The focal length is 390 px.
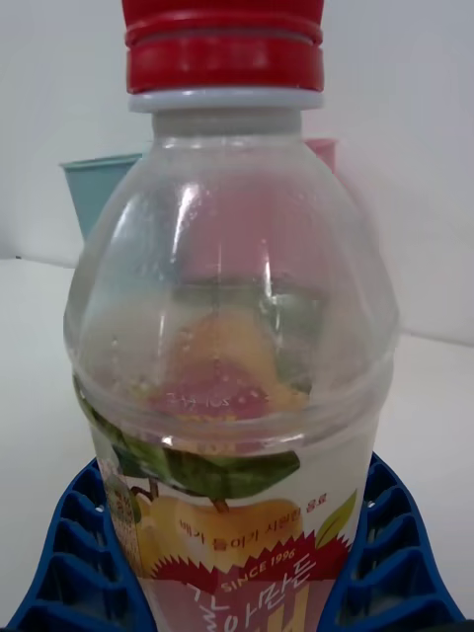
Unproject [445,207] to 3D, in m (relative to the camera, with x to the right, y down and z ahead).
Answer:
(0.211, -0.110, 0.381)

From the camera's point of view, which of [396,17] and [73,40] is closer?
[396,17]

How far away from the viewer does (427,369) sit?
393mm

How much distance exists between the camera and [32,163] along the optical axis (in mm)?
748

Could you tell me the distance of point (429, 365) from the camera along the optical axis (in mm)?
400

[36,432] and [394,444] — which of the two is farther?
[36,432]

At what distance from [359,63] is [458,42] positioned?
0.271 feet

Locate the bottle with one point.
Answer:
[232, 326]

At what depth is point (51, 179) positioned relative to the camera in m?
0.73

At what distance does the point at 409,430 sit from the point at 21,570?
0.30m

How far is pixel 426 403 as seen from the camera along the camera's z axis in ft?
1.15

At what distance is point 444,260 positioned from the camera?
1.318ft

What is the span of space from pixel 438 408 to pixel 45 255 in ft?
2.75

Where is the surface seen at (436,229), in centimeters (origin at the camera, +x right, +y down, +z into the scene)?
(20.9, -9.2, 39.4)

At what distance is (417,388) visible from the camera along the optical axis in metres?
0.37

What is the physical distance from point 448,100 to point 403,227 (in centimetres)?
12.0

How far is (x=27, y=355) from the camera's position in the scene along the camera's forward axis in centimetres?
50.3

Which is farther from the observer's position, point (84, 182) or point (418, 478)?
point (84, 182)
